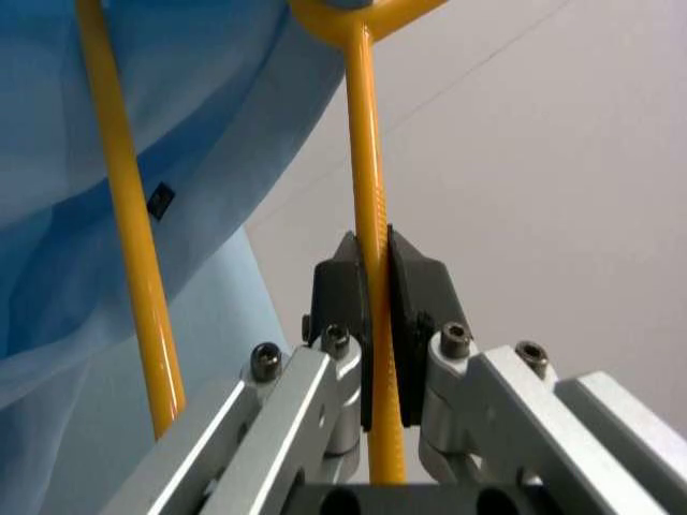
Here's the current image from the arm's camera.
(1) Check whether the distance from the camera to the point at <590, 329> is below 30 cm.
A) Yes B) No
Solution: B
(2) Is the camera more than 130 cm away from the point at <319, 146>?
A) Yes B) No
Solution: B
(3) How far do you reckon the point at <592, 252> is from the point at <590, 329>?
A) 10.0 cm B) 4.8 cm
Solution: A
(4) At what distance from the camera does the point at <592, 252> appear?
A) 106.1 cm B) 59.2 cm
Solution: B
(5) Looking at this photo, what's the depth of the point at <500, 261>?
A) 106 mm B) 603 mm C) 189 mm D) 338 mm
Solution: B
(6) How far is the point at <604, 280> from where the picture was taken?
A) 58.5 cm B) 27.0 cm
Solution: A
